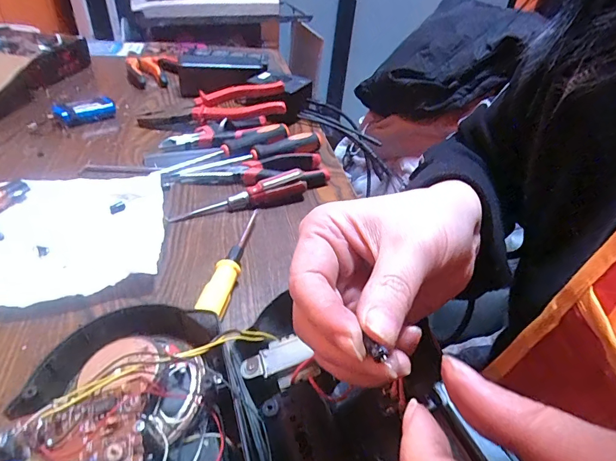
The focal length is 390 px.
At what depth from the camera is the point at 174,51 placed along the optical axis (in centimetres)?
77.7

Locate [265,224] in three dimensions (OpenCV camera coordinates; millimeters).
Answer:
(-41, -6, 387)

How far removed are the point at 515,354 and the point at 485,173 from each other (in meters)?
0.135

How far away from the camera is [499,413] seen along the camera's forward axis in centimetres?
10.6

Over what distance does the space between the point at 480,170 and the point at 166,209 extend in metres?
0.281

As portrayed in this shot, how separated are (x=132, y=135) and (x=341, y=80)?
154.2 centimetres

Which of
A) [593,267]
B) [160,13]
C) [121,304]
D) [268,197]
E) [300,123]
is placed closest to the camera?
[593,267]

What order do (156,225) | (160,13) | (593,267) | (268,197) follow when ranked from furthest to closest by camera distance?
(160,13) > (268,197) > (156,225) > (593,267)

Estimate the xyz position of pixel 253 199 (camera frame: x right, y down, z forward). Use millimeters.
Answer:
(-55, -31, 397)

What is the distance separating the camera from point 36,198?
0.367m

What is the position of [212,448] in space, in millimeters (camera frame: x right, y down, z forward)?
(-45, 103, 186)

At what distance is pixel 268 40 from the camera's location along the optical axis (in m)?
1.196

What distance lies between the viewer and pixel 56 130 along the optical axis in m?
0.474

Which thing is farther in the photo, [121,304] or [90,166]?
[90,166]

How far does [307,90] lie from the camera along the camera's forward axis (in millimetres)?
577

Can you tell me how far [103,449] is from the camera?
157 mm

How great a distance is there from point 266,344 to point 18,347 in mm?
164

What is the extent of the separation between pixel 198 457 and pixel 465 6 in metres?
0.892

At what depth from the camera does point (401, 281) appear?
0.469ft

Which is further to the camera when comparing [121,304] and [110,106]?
[110,106]

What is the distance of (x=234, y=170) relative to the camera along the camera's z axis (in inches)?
17.02

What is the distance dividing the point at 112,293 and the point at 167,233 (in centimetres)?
8.0

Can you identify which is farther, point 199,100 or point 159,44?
point 159,44
